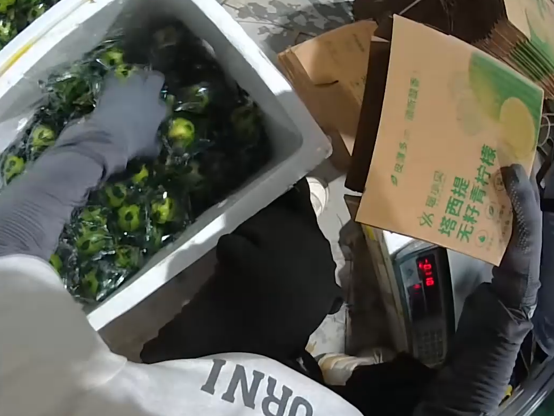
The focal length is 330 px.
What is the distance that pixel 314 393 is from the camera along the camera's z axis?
262 millimetres

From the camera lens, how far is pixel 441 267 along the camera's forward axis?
0.609m

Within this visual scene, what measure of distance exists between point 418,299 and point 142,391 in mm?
615

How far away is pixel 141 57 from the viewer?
0.466 meters

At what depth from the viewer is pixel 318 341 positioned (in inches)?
30.03

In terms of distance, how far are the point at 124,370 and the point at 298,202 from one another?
29.1 centimetres

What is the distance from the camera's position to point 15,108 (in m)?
0.362

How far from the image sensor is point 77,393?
123 millimetres

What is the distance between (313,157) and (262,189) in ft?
0.258

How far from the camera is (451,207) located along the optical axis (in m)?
0.270

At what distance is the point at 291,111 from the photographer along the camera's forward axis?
40.7 centimetres

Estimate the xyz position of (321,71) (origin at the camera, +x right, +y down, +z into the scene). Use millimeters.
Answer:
(96, -254, 582)

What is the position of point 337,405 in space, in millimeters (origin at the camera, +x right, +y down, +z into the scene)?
(69, 182, 271)

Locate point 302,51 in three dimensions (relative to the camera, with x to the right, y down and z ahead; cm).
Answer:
(6.4, -29.0, 57.0)

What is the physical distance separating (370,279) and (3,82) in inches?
32.38

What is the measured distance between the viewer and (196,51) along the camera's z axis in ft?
1.547
